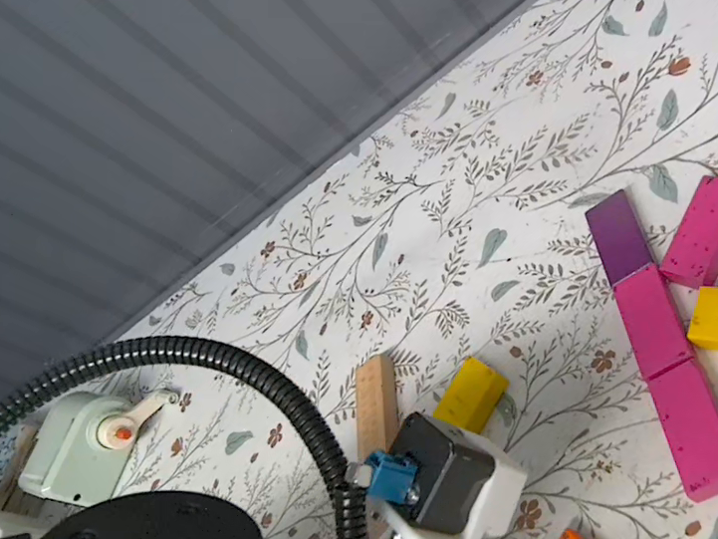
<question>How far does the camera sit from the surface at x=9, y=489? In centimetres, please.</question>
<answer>Somewhere near 74.3 cm.</answer>
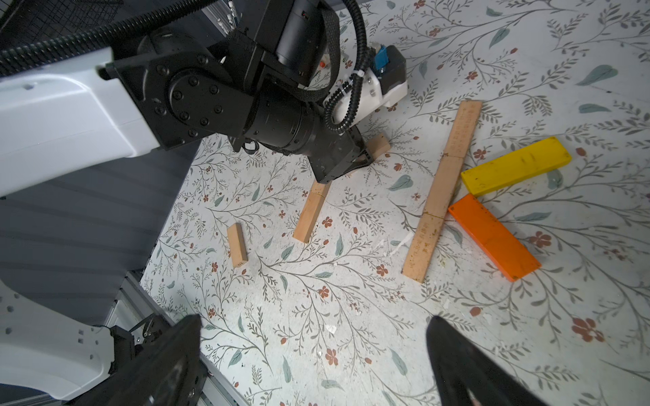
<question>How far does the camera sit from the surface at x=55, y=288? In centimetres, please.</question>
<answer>Somewhere near 51.1 cm.</answer>
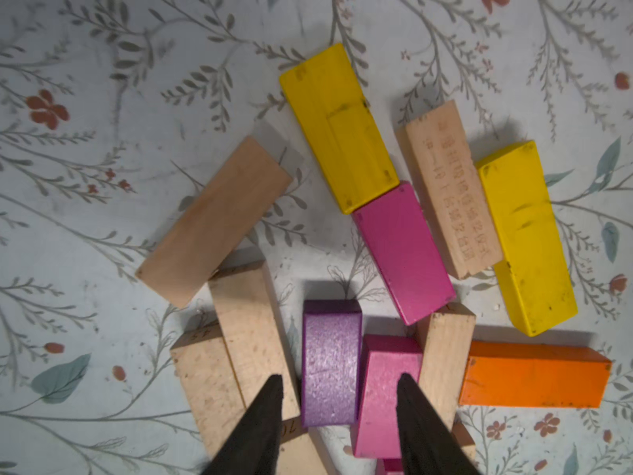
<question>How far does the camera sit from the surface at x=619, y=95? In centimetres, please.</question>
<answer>Somewhere near 12.2 cm.</answer>
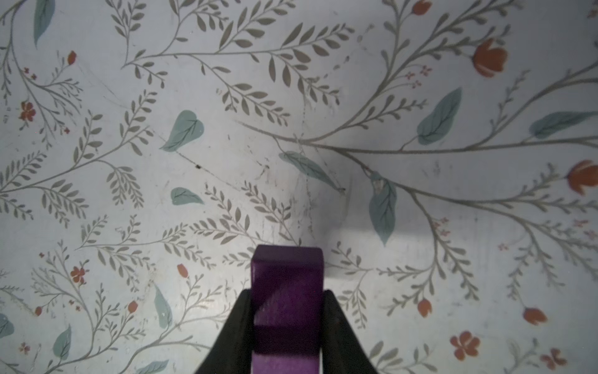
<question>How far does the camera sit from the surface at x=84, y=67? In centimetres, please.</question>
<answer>Somewhere near 13.7 cm.</answer>
